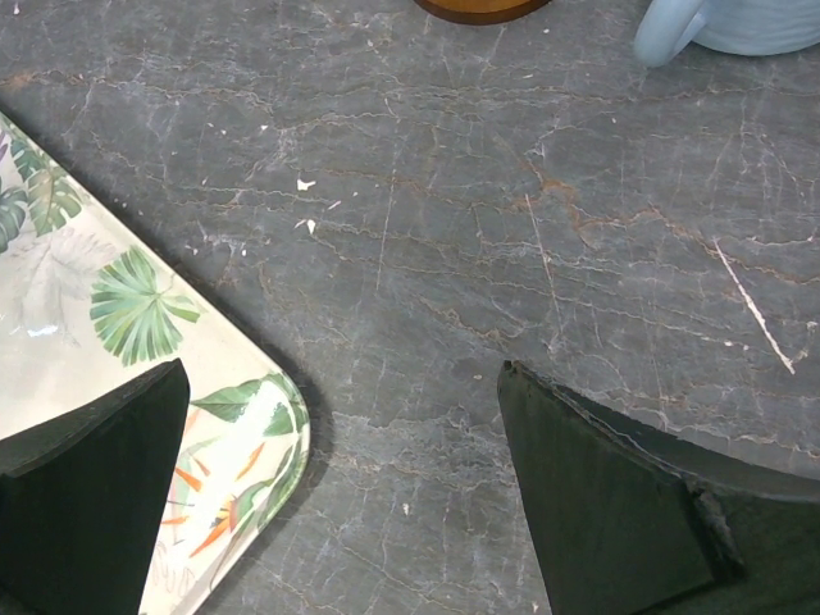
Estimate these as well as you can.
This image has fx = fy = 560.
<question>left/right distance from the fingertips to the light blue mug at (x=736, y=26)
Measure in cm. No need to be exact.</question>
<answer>right 18</answer>
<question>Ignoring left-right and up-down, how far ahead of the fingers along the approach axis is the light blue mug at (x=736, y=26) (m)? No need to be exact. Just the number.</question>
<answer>0.18</answer>
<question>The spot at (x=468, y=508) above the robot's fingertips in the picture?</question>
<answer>no</answer>
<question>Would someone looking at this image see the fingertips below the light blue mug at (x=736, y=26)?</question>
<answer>yes</answer>
